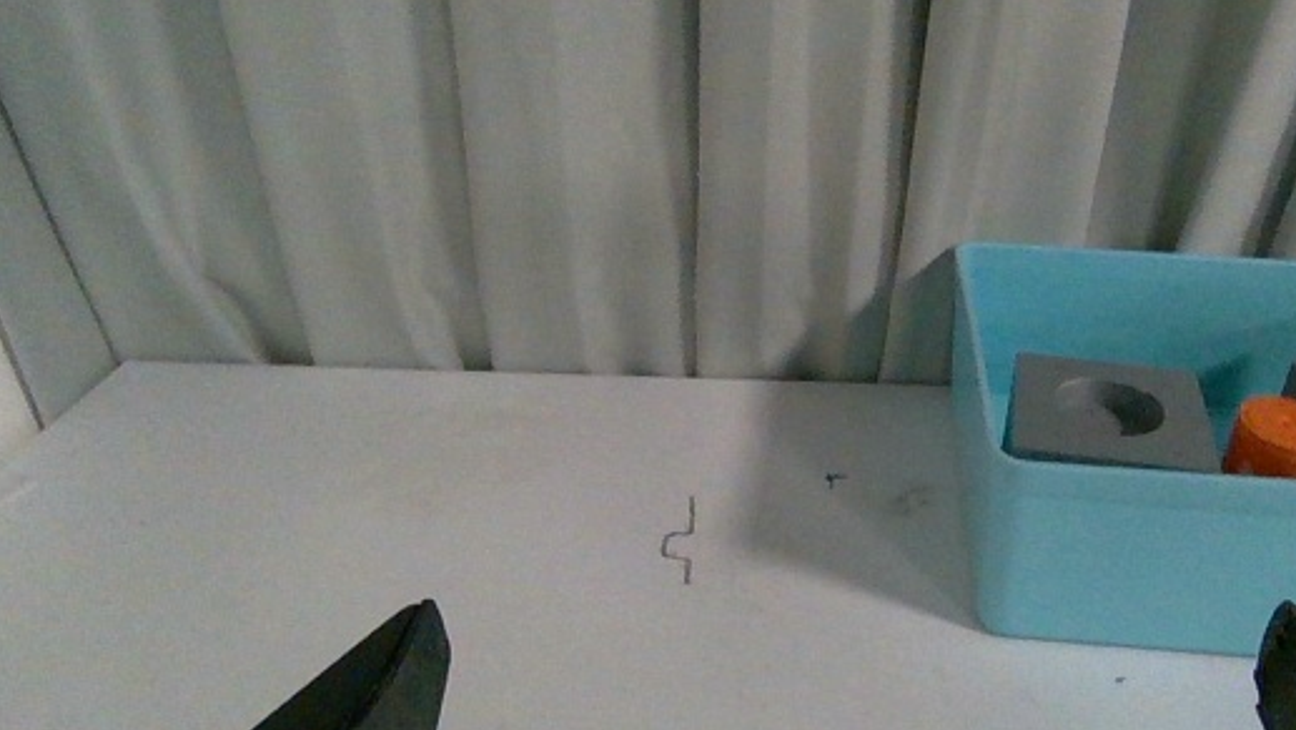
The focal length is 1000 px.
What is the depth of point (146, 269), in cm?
62.6
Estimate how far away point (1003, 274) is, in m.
0.604
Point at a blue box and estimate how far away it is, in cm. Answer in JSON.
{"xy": [1146, 558], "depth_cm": 43.0}
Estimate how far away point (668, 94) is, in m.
0.564
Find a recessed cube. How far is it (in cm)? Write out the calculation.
Location: (1084, 412)
Opposite edges: (1012, 404), (1209, 425)
Span in pixels = sqrt((1209 - 1012)^2 + (425 - 404)^2) = 198 px
Actual span ≈ 9.0 cm
Depth = focal length * actual span / span in pixels = 1000 * 9.0 / 198 = 45.5 cm
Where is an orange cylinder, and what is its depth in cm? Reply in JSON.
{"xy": [1284, 437], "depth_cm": 46.4}
